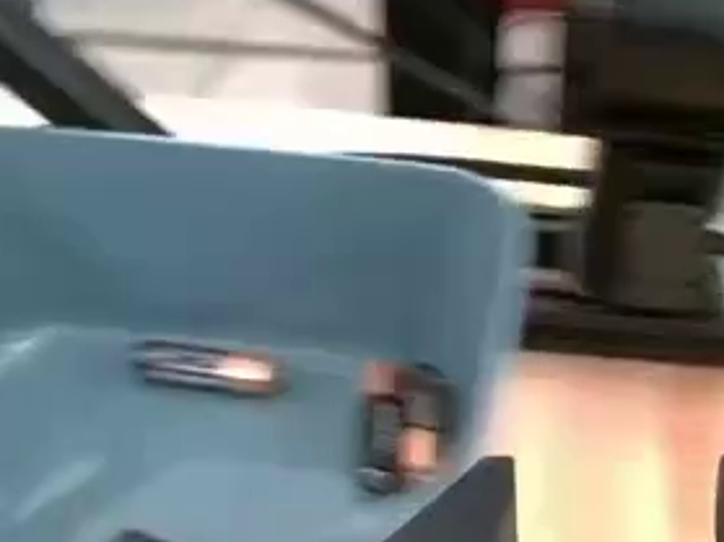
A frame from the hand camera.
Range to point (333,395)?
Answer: Roughly 297 mm
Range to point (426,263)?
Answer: Roughly 282 mm
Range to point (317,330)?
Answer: Roughly 309 mm
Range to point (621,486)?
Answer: Roughly 260 mm
